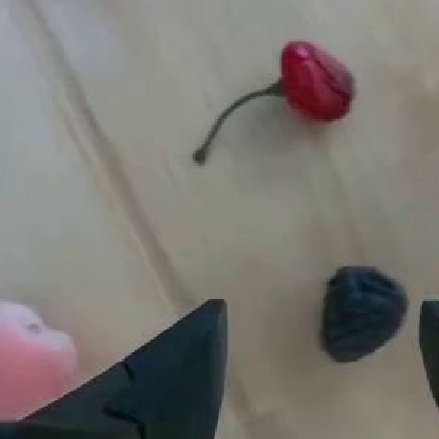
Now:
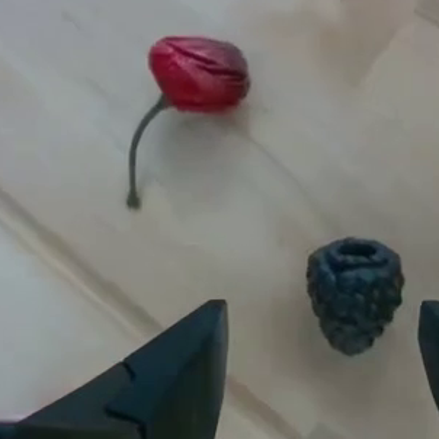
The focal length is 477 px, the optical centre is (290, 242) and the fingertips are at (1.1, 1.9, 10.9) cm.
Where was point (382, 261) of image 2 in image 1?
[398, 296]
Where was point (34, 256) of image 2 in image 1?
[89, 169]
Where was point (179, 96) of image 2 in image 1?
[295, 93]
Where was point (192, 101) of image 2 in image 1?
[304, 103]
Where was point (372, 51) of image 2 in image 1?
out of view
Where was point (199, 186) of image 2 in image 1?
[264, 172]
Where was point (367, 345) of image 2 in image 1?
[355, 358]
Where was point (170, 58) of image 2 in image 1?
[304, 60]
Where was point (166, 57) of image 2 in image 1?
[301, 58]
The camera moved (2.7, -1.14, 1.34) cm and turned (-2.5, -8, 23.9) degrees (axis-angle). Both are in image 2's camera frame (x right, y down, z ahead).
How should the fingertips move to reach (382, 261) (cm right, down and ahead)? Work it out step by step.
In image 1: (398, 296)
Lens distortion: small
With the camera's turn undone = (398, 296) rotated by (2.5, 8, -23.9) degrees = (478, 213)
Shift in x = 478 − 382 = 96 px
Pixels from centre = 478 − 290 = 188 px
Depth = (focal length × move right − pixels from centre × move ahead) ÷ shift = (477 × 2.7 − 188 × 1.34) ÷ 96 = (1287.9 − 251.92) ÷ 96 = 1035.98 ÷ 96 = 10.8 cm
Right of the camera = (x − centre x) × depth ÷ focal length = (382 − 290) × 10.8 ÷ 477 = 2.1 cm
Down from the camera = (y − centre y) × depth ÷ focal length = (261 − 242) × 10.8 ÷ 477 = 0.4 cm
Offset = (right, down, depth) − fingertips = (2.1, 0.4, 10.8) − (1.1, 1.9, 10.9) = (1.0, -1.5, -0.1) cm
Between the fingers? maybe
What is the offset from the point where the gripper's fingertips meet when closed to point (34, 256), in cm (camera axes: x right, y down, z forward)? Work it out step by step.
In image 1: (89, 169)
Lens distortion: small
With the camera's turn undone = (89, 169) rotated by (2.5, 8, -23.9) degrees = (146, 223)
Shift in x = 146 − 34 = 112 px
Pixels from centre = 146 − 290 = -144 px
Depth = (focal length × move right − pixels from centre × move ahead) ÷ shift = (477 × 2.7 − (-144) × 1.34) ÷ 112 = (1287.9 − (-192.96)) ÷ 112 = 1480.86 ÷ 112 = 13.2 cm
Right of the camera = (x − centre x) × depth ÷ focal length = (34 − 290) × 13.2 ÷ 477 = -7.1 cm
Down from the camera = (y − centre y) × depth ÷ focal length = (256 − 242) × 13.2 ÷ 477 = 0.4 cm
Offset = (right, down, depth) − fingertips = (-7.1, 0.4, 13.2) − (1.1, 1.9, 10.9) = (-8.2, -1.5, 2.3) cm
Between the fingers? no
